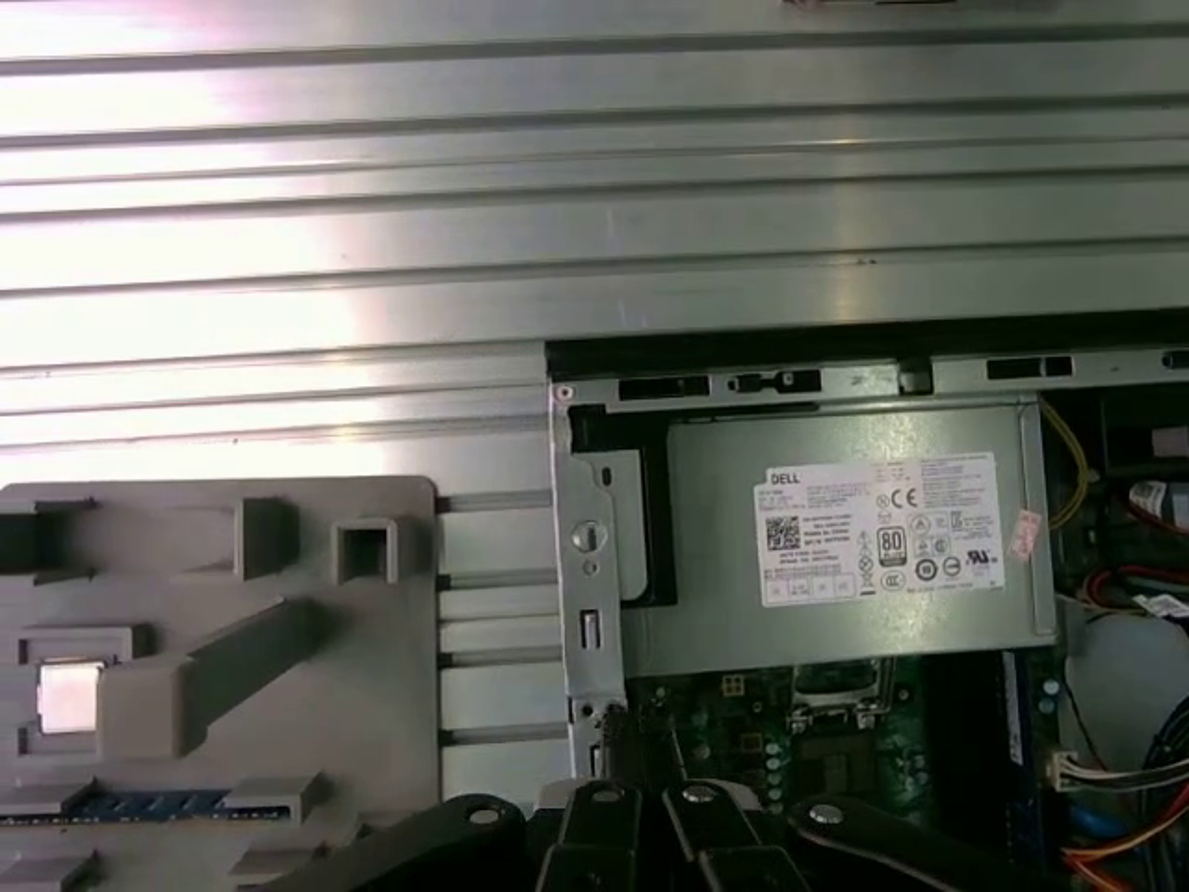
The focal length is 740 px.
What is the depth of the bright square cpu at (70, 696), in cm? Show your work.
Physical size ≈ 3.4 cm
Edges: (70, 662), (70, 733)
Size in pixels = 733 − 662 = 71 px
Distance = focal length × physical size / size in pixels = 740 × 3.4 / 71 = 35.4 cm
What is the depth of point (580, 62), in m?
0.39
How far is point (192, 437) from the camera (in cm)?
37.5
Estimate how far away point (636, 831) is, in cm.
9.9
